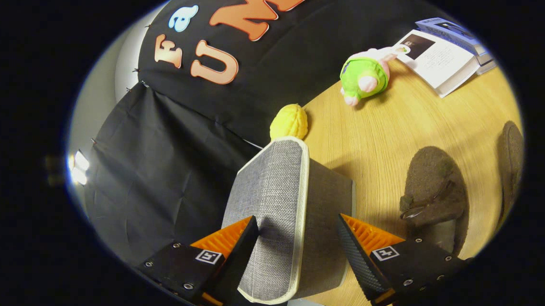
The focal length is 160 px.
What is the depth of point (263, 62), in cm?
58.8
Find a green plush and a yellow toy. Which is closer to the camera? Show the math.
Green plush: pixel (365, 76), depth ≈ 26.0 cm
Yellow toy: pixel (289, 122), depth ≈ 49.7 cm
Depths: 26.0 < 49.7
Closer: green plush
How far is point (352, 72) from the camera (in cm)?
28.6
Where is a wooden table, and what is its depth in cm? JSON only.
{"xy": [368, 137], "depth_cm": 31.5}
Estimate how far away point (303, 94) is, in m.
0.732
